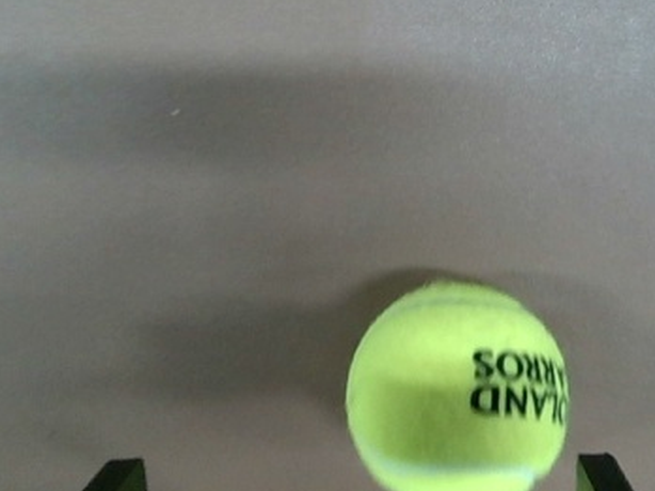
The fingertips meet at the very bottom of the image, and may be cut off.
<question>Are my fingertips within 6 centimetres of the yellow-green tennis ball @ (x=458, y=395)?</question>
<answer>yes</answer>
